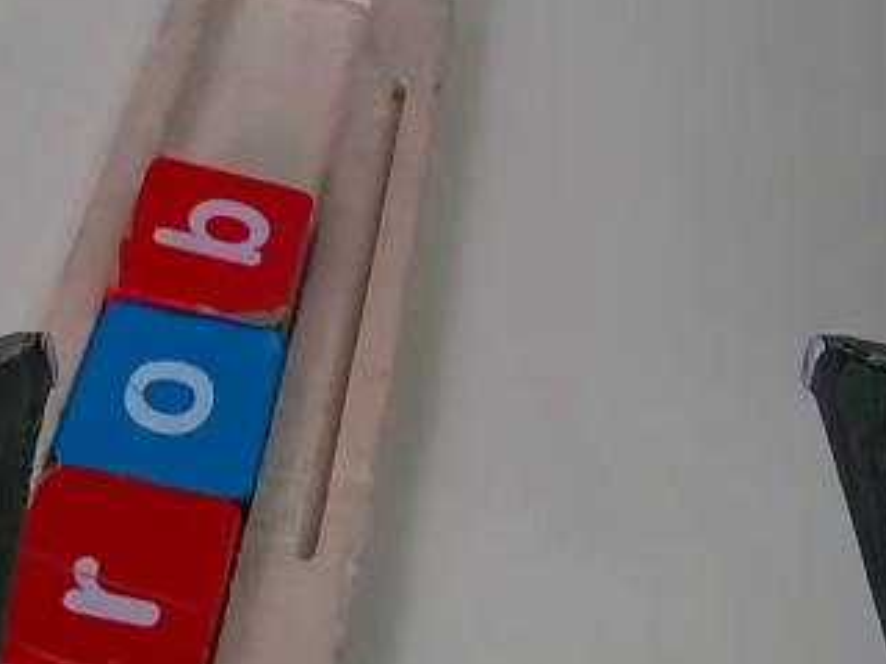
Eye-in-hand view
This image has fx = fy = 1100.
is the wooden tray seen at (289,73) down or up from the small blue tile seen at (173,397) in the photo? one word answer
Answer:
up
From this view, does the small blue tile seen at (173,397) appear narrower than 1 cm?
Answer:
no
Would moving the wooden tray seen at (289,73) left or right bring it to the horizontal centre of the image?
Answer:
right
